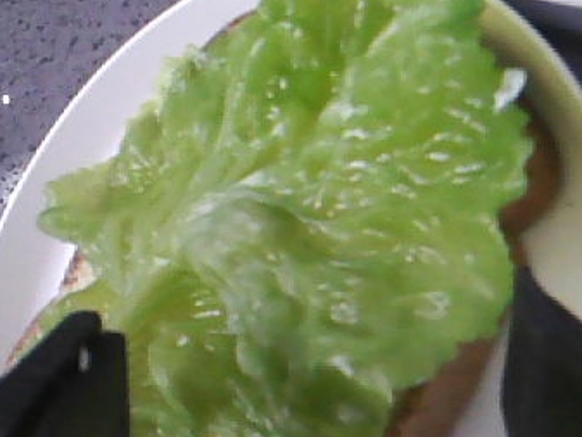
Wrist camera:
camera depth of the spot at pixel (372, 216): 14.7cm
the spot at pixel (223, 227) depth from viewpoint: 16.0cm
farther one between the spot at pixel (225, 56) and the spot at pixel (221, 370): the spot at pixel (225, 56)
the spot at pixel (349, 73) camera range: 16.3cm
